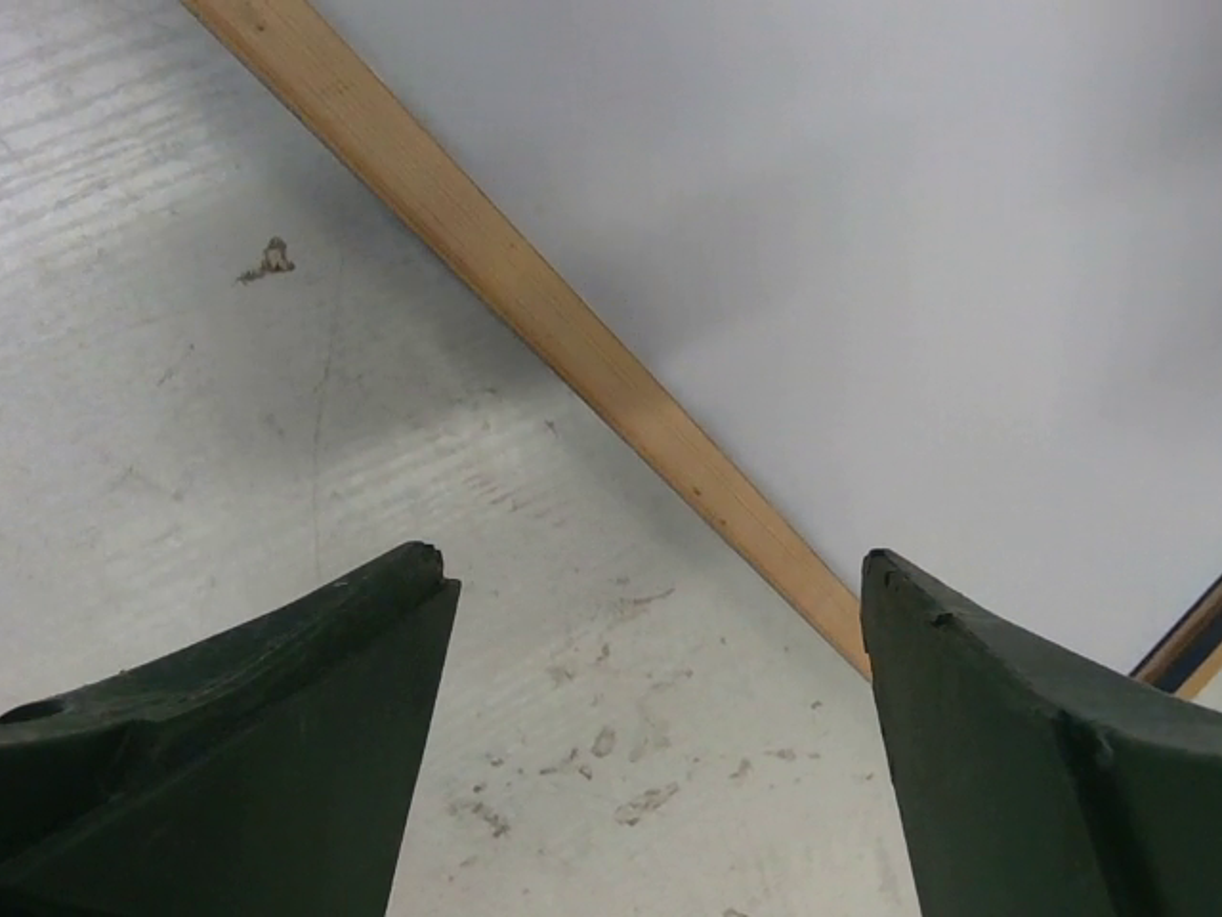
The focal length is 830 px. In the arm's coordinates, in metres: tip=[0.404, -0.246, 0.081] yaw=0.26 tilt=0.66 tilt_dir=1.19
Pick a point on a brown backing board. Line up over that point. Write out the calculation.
Brown backing board: at (562, 319)
Spot straight below the gripper: (548, 450)
Error right in the image: about -0.001 m
Error up in the image: about 0.036 m
Image right, in the arm's axes = (cos(yaw), sin(yaw)) = (cos(0.26), sin(0.26)) = (0.966, 0.257)
Image up, in the arm's axes = (-sin(yaw), cos(yaw)) = (-0.257, 0.966)
Move = error right * image right + error up * image up = -0.001 * (0.966, 0.257) + 0.036 * (-0.257, 0.966) = (-0.010, 0.035) m
New position = tip + move = (0.404, -0.246) + (-0.010, 0.035) = (0.394, -0.211) m
Distance to move = sqrt((-0.010)^2 + 0.035^2) = 0.036 m
Lined up to begin with (within 0.02 m)? 0.036 >= 0.02, so no
